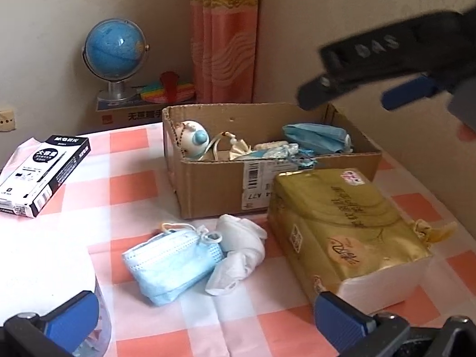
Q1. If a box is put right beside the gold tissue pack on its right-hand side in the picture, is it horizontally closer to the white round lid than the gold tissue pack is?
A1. no

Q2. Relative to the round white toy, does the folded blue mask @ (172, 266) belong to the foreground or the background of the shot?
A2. the foreground

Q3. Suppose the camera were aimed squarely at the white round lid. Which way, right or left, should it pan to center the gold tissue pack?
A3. right

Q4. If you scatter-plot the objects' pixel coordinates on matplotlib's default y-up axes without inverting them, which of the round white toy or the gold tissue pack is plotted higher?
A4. the gold tissue pack

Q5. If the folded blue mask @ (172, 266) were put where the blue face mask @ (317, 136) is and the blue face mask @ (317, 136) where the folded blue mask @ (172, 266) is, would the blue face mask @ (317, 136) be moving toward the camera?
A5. yes

